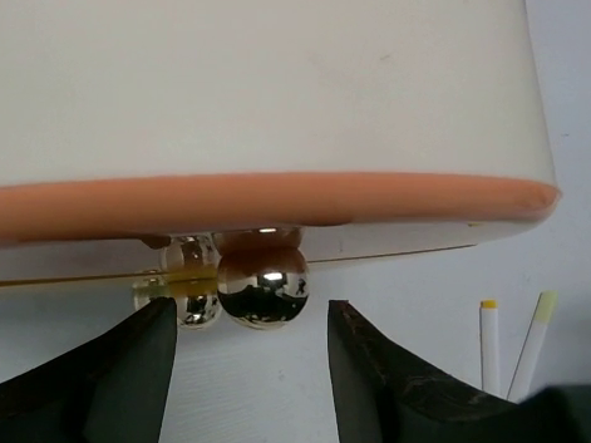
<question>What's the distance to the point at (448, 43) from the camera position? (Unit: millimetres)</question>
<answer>101 millimetres.</answer>
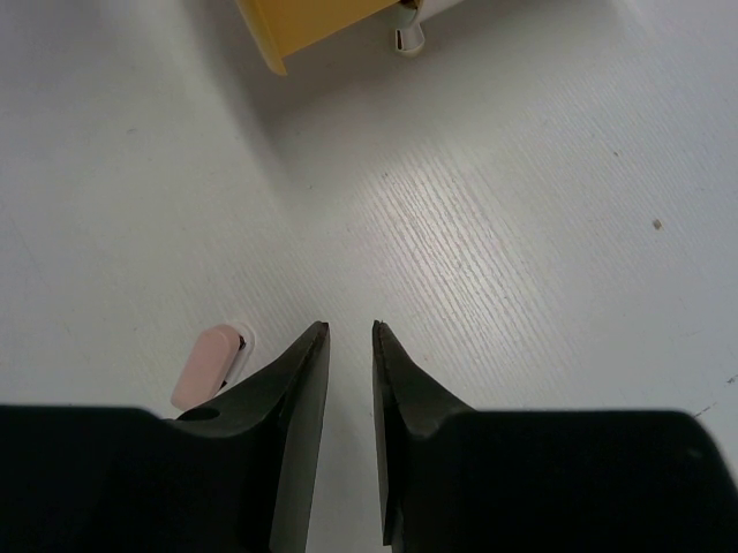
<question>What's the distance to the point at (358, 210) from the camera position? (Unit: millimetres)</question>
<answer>314 millimetres.</answer>
